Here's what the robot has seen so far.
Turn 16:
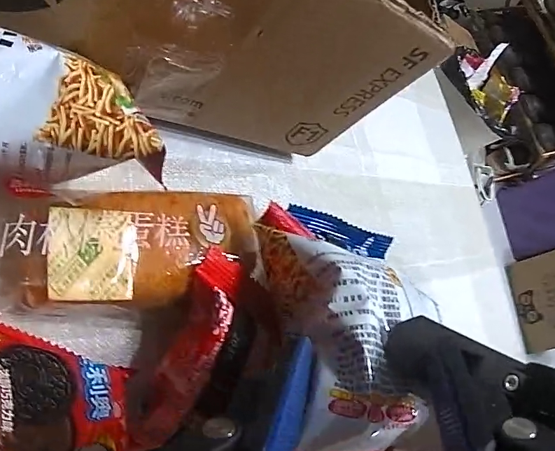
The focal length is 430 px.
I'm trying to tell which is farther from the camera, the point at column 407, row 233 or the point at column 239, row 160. That's the point at column 407, row 233.
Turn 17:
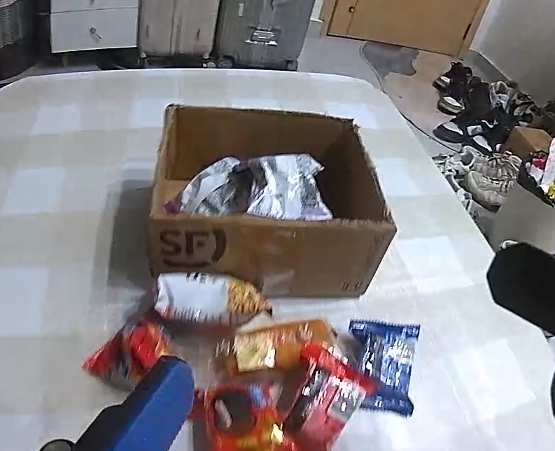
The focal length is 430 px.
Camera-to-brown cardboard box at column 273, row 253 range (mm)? I'd say 386mm.
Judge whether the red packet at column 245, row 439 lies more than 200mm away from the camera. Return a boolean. true
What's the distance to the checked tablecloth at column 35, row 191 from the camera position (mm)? It's about 472mm away.
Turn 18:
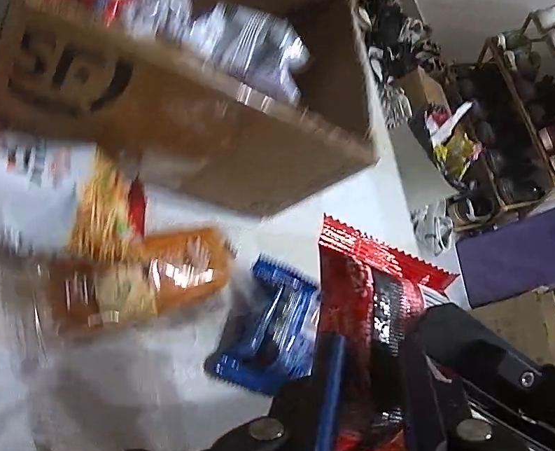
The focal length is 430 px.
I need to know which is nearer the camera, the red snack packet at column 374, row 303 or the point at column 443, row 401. Pretty sure it's the point at column 443, row 401.
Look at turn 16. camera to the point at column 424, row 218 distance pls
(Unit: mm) Somewhere near 309mm.
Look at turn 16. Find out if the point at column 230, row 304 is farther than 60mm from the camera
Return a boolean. true
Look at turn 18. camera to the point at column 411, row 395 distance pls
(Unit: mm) 84mm from the camera.
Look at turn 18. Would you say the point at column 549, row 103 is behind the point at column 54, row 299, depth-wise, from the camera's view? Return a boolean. true
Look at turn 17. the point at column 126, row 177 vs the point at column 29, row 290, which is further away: The point at column 126, row 177 is further.
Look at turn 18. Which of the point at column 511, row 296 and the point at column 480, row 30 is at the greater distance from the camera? My answer is the point at column 480, row 30.
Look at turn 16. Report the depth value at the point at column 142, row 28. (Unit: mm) About 138mm from the camera.
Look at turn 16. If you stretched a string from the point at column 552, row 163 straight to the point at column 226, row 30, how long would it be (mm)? Around 1792mm, point to point.
